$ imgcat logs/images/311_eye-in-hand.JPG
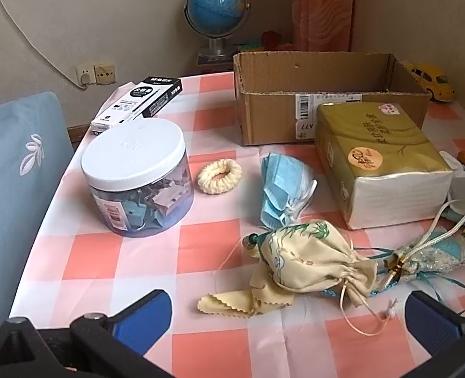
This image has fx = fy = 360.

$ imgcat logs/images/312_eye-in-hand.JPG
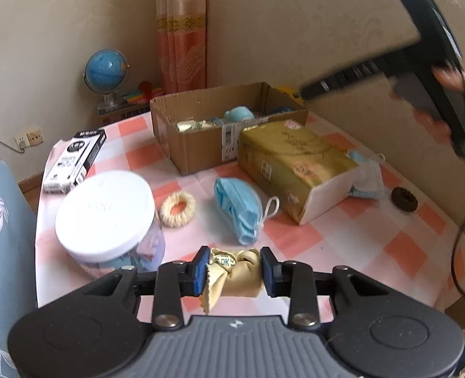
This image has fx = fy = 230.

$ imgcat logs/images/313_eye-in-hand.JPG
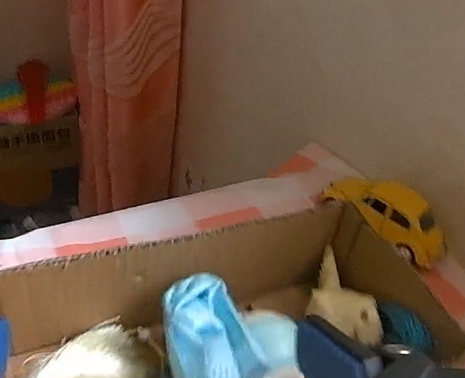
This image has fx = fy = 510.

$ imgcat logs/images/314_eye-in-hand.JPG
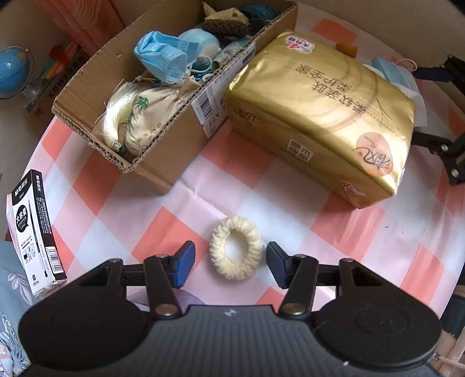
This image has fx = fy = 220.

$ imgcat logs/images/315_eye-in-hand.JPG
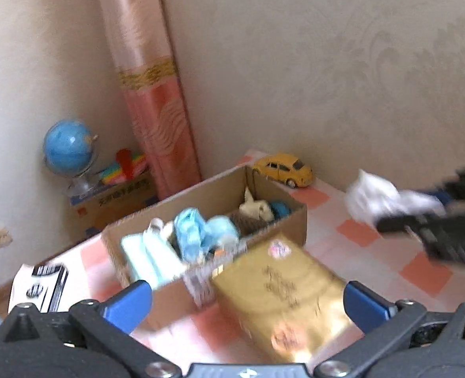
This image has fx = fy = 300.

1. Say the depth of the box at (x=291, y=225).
Roughly 33.6 centimeters
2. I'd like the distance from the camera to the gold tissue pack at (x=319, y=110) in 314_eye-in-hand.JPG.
Roughly 12.1 centimeters
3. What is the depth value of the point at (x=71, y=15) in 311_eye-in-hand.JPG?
Roughly 120.4 centimeters
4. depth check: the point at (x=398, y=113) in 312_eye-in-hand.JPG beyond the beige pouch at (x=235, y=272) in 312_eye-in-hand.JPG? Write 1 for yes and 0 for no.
1
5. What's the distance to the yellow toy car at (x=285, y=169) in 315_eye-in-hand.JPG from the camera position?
Roughly 49.1 centimeters
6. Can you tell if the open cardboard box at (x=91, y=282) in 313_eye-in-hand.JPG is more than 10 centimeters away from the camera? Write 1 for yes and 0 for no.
1
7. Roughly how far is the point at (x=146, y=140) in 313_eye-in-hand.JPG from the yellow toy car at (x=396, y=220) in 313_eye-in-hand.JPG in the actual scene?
Roughly 53.8 centimeters
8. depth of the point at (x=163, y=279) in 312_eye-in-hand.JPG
Roughly 8.4 centimeters
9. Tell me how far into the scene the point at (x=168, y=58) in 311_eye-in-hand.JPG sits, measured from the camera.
Roughly 136.6 centimeters
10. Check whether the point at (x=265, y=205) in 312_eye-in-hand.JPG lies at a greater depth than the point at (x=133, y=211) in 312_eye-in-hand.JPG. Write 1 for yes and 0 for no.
1
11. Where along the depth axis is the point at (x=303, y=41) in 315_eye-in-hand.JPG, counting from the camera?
Roughly 40.8 centimeters
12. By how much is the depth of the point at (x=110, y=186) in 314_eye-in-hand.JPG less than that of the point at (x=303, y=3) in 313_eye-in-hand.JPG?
33.4 centimeters
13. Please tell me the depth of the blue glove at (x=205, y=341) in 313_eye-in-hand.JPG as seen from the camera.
Roughly 23.7 centimeters
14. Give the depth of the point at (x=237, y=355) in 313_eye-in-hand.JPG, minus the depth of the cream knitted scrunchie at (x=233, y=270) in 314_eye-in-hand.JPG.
7.8 centimeters
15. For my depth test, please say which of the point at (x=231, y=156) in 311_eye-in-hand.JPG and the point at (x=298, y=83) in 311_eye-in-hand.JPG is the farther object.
The point at (x=298, y=83) in 311_eye-in-hand.JPG
